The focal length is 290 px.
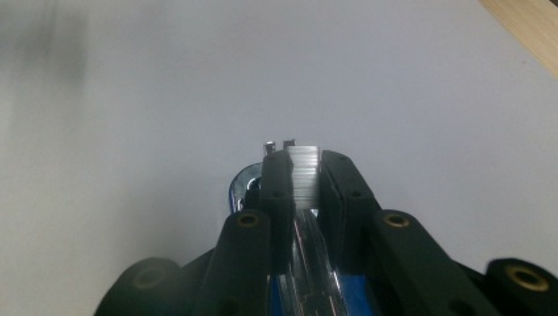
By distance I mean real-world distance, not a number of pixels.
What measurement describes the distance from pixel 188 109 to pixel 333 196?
142mm

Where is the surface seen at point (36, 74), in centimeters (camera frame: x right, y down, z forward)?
(-18.1, -6.2, 21.2)

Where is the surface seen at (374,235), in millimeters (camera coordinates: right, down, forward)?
(22, 18, 65)

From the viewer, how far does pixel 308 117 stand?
188 millimetres

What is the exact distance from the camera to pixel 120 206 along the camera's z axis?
15.9 cm

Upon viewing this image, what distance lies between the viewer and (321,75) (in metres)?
0.207

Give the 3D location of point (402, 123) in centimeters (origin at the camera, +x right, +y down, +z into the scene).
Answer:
(8.0, -2.2, 18.5)

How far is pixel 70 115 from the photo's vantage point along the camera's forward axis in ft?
0.631

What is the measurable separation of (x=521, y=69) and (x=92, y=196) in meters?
0.300

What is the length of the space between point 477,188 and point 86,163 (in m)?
0.231

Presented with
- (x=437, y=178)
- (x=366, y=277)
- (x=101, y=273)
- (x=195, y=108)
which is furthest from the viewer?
(x=195, y=108)

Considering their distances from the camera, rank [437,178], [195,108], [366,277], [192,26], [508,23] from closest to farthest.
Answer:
[366,277] → [437,178] → [195,108] → [192,26] → [508,23]

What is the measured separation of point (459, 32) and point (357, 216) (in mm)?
233

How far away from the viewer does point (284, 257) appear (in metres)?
0.075

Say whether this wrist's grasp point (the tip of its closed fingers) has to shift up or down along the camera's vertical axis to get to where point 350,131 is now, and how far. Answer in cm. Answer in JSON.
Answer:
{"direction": "up", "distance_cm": 2.3}

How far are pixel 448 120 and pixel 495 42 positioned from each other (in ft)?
0.314

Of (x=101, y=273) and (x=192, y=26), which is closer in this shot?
(x=101, y=273)

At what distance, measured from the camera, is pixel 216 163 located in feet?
0.562

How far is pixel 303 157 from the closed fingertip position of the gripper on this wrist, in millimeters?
15

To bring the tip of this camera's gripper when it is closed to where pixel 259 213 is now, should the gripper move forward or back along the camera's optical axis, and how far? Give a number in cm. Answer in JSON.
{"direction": "back", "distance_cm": 4.1}

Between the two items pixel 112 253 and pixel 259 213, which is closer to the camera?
pixel 259 213

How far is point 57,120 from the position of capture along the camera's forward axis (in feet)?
0.624

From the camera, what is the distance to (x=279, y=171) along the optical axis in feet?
0.287

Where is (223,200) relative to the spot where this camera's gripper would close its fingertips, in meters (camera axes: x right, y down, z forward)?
(-0.040, 0.018, 0.047)

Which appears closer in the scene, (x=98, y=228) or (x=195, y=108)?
(x=98, y=228)

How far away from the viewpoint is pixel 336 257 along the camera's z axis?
78 mm

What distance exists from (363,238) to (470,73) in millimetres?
197
